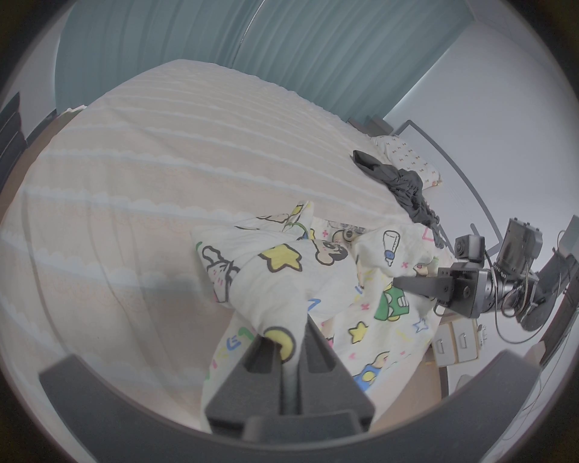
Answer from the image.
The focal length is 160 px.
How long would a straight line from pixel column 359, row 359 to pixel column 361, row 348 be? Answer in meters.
0.012 m
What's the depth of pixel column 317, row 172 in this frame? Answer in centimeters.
33.0 cm
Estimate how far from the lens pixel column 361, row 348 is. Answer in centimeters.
11.8 cm
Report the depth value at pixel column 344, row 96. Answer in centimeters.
117.6 cm
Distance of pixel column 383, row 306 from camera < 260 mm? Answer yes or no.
yes
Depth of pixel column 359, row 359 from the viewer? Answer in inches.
4.5 in
